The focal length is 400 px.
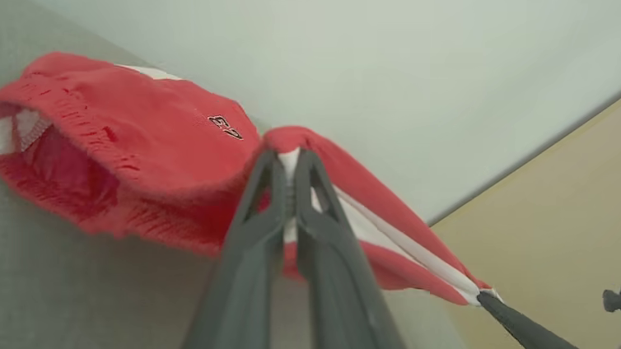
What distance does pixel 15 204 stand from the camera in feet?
0.601

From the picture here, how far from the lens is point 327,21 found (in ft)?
2.103

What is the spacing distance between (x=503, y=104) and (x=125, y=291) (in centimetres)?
96.3

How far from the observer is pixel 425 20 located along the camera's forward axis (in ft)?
2.338

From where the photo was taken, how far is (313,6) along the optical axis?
0.612 meters

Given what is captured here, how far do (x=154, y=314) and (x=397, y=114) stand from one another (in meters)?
0.741

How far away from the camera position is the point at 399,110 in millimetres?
867

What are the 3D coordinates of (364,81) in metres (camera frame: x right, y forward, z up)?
(0.104, 0.769, 0.181)

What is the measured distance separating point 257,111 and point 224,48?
148 mm

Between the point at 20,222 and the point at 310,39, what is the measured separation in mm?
555

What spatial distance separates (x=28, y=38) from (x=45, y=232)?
17.9cm

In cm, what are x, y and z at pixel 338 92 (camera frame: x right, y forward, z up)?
(5.5, 76.4, 16.0)

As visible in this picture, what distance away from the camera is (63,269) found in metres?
0.185

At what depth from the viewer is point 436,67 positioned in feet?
2.658

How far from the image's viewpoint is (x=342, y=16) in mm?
645

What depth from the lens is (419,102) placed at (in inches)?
33.98

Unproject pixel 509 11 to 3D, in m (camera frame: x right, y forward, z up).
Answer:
(0.384, 0.776, 0.316)

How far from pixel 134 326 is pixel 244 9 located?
0.491 metres
